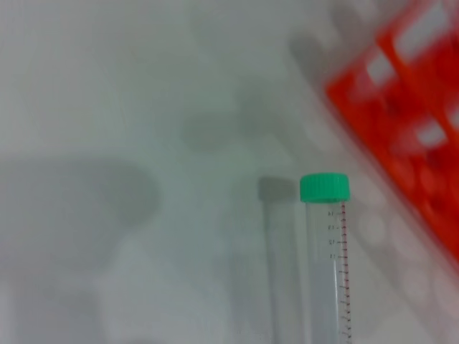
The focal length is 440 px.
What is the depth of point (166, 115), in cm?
20.5
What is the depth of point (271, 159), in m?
0.216
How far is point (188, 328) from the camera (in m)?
0.184
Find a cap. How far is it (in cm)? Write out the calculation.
Location: (320, 188)
Edges: (300, 188), (349, 188)
Size in the image = 349 - 300 = 49 px
Actual size: about 2.0 cm
Depth = focal length * actual size / size in the image = 440 * 2.0 / 49 = 18.0 cm
